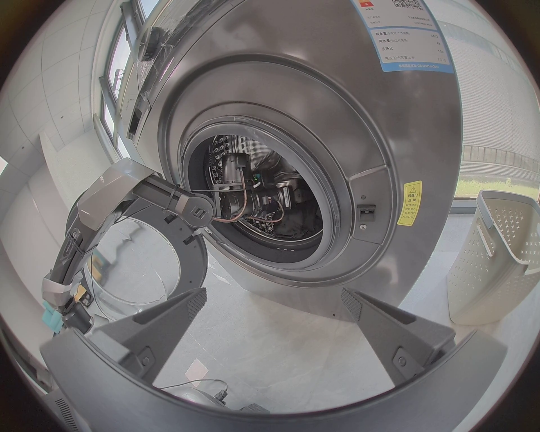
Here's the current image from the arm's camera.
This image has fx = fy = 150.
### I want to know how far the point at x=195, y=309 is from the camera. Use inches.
approx. 3in

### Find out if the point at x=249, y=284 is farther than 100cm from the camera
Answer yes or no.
no

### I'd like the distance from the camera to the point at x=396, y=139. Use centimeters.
approx. 9cm

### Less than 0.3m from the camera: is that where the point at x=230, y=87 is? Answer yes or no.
yes

